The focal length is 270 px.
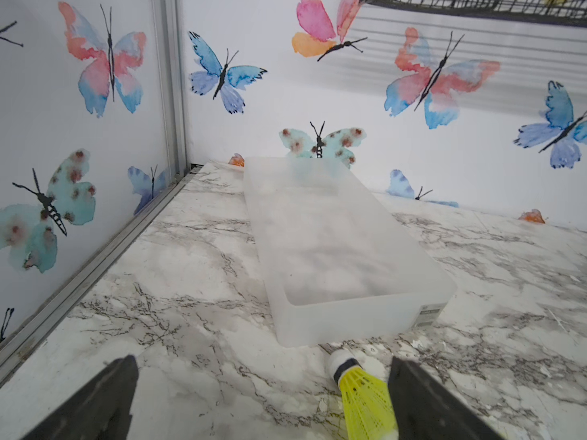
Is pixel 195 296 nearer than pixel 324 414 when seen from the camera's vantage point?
No

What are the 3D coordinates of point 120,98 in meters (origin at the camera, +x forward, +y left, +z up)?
(0.353, 0.243, 0.161)

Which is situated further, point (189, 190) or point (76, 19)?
point (189, 190)

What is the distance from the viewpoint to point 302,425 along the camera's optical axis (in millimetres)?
206

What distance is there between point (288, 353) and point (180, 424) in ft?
0.329

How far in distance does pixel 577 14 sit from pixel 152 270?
58.3 centimetres

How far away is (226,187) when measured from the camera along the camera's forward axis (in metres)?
0.448

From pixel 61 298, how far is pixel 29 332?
46 millimetres

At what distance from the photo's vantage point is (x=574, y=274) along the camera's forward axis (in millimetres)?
421

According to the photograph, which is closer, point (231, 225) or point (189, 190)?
point (231, 225)

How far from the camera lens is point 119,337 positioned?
223 millimetres

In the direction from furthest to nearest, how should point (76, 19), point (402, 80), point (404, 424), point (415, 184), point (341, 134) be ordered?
point (415, 184), point (341, 134), point (402, 80), point (76, 19), point (404, 424)

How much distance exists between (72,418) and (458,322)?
1.132ft

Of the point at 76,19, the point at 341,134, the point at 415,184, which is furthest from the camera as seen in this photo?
the point at 415,184

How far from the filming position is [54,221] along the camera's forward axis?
283mm

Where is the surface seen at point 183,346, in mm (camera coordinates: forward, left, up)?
(230, 98, -104)

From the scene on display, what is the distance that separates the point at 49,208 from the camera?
274mm

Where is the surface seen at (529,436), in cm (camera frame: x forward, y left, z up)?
(23.7, -18.1, -15.7)

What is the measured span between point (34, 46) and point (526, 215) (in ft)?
2.391

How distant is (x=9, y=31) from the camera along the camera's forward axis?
210 millimetres

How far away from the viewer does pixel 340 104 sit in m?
0.462

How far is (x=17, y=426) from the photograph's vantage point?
16.4cm

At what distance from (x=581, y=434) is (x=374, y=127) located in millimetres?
393
